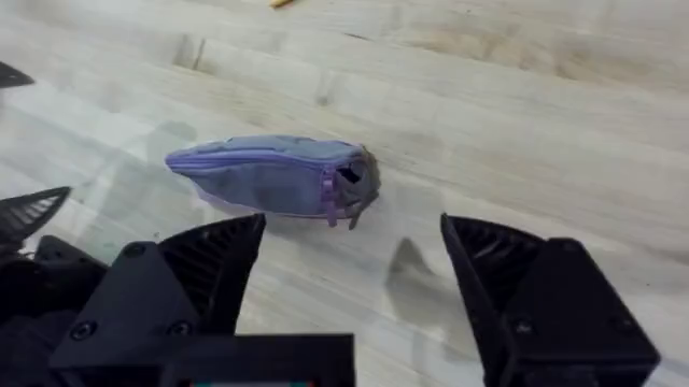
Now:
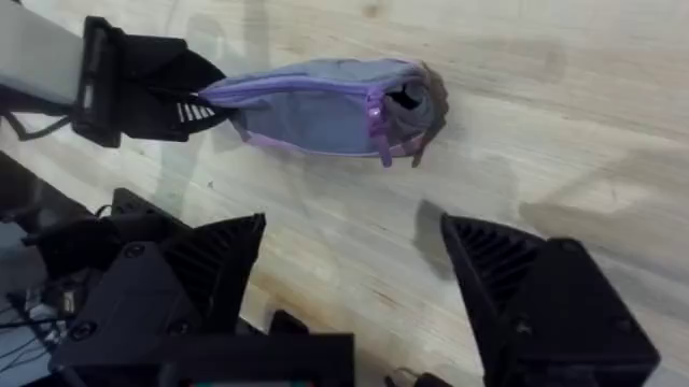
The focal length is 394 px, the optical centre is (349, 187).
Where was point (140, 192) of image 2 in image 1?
[72, 240]
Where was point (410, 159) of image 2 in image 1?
[348, 222]
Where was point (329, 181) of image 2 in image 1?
[277, 236]
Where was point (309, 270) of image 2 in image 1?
[250, 319]
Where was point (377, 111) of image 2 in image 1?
[330, 182]
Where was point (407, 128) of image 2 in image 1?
[351, 196]
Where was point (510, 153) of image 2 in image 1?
[427, 219]
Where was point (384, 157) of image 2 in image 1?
[331, 218]
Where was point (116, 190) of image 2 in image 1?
[43, 238]
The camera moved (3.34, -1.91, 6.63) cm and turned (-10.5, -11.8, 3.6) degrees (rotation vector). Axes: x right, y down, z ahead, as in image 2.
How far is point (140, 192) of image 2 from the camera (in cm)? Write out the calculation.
In image 1: (72, 240)
Lens distortion: small
Corrected for the turn = (72, 240) rotated by (10.5, 11.8, -3.6) degrees = (183, 178)
Parallax in x = 183 − 140 = 43 px
Pixels from centre = 183 − 349 = -166 px
Depth = (focal length × move right − pixels from centre × move ahead) ÷ parallax = (394 × 3.34 − (-166) × 6.63) ÷ 43 = (1315.96 − (-1100.58)) ÷ 43 = 2416.54 ÷ 43 = 56.2 cm
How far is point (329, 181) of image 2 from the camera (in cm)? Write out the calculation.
In image 1: (277, 236)
Lens distortion: small
Corrected for the turn = (277, 236) rotated by (10.5, 11.8, -3.6) degrees = (360, 165)
Parallax in x = 360 − 329 = 31 px
Pixels from centre = 360 − 349 = 11 px
Depth = (focal length × move right − pixels from centre × move ahead) ÷ parallax = (394 × 3.34 − 11 × 6.63) ÷ 31 = (1315.96 − 72.93) ÷ 31 = 1243.03 ÷ 31 = 40.1 cm
